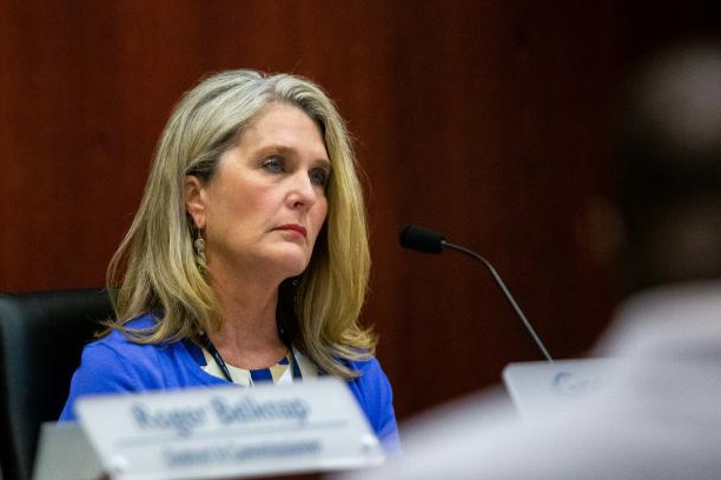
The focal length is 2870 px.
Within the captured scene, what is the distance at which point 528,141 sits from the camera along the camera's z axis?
9194 millimetres

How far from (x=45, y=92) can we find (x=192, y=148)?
78.0 inches

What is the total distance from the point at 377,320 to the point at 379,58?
2.70 ft

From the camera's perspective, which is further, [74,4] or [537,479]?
[74,4]

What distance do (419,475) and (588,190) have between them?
737cm

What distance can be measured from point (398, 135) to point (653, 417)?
7.04m

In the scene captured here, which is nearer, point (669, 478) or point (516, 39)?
point (669, 478)

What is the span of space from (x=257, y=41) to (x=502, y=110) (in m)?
0.92

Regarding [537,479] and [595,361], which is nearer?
[537,479]

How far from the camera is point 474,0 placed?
9141mm

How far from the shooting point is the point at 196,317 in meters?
6.18

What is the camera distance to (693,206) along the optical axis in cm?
202

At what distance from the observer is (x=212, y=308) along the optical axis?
622cm

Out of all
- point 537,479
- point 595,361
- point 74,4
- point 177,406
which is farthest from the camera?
point 74,4

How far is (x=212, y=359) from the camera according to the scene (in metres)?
6.16

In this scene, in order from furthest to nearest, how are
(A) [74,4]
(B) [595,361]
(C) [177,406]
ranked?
(A) [74,4] → (B) [595,361] → (C) [177,406]

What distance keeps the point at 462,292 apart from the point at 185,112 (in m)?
2.66

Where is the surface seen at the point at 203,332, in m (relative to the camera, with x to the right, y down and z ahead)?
(-0.34, 0.20, 6.23)

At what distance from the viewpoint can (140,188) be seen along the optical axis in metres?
8.40

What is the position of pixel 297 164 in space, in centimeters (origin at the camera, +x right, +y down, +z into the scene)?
(-14, -17, 645)

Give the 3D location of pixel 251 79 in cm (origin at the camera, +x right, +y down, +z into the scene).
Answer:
(-25, -37, 664)

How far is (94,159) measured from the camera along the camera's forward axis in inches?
329

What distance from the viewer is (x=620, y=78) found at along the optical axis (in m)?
9.32
